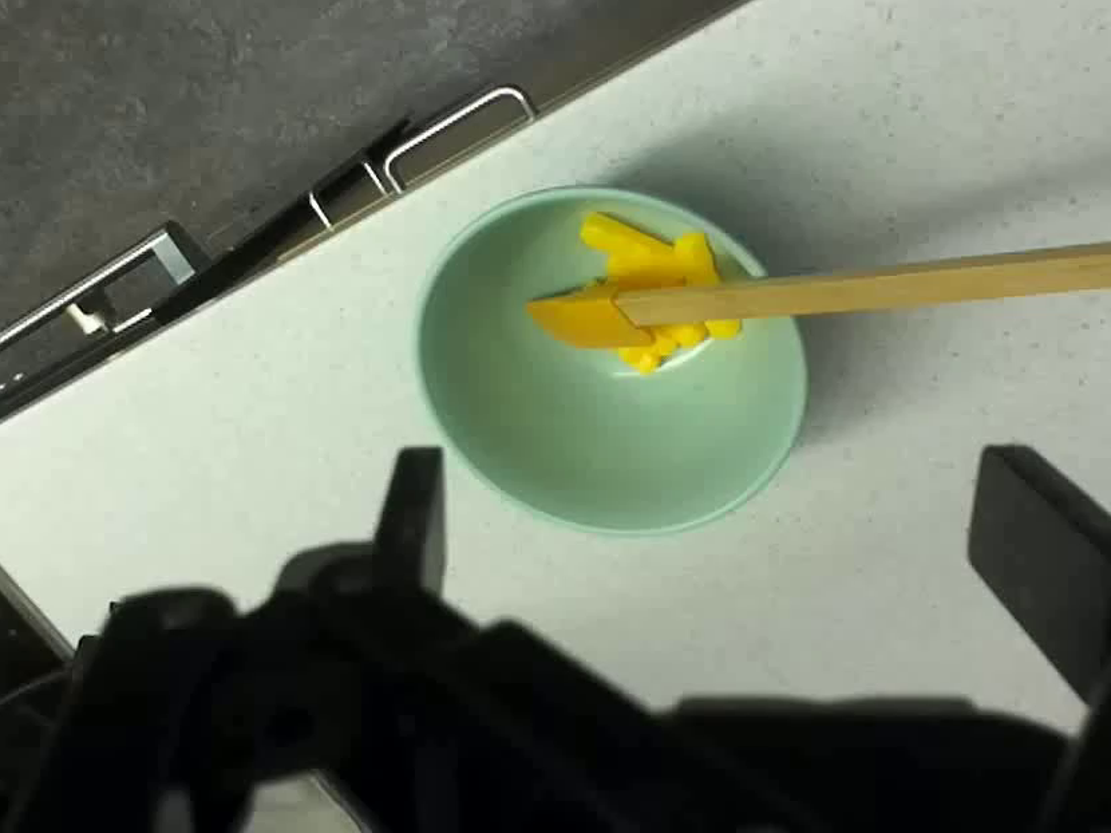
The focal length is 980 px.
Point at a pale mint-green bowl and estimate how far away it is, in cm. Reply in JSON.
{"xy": [627, 453], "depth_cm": 44.8}
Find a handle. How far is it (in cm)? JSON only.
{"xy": [1008, 279], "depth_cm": 29.2}
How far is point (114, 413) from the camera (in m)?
0.586
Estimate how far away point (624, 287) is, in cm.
43.0
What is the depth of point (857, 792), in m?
0.085
